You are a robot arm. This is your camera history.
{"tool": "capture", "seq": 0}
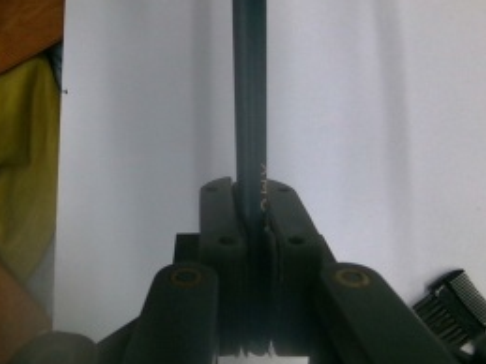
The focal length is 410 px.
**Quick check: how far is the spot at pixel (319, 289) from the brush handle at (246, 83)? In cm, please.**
4.3cm

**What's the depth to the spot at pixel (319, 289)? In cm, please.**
7.3cm

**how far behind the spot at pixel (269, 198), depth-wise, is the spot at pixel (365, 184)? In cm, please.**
7.1cm

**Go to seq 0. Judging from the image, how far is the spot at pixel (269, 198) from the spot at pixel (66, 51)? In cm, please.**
13.7cm

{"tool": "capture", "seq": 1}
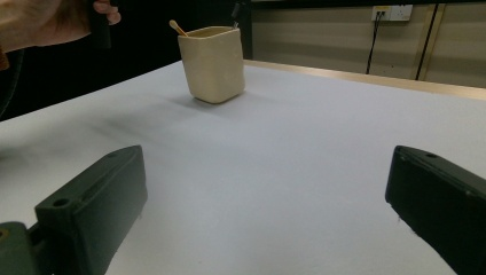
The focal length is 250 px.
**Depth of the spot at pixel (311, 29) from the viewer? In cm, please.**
147.1cm

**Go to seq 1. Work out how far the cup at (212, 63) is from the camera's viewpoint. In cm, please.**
38.0cm

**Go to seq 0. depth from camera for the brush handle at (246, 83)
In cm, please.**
8.5cm

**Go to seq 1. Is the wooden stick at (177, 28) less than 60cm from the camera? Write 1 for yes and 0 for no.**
1

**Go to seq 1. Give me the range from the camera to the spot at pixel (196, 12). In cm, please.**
101.1cm

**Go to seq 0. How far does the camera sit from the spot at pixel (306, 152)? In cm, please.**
17.5cm

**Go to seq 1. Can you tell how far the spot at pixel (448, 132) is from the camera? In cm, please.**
28.4cm

